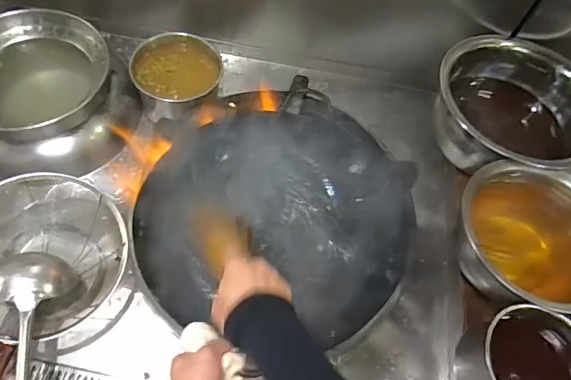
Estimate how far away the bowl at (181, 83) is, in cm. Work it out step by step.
Edge pixels: (128, 73), (223, 73)
Actual size ≈ 20.7 cm
Size in the image = 223 − 128 = 95 px
Focal length ≈ 440 px
Distance = focal length × actual size / size in the image = 440 × 20.7 / 95 = 95.9 cm
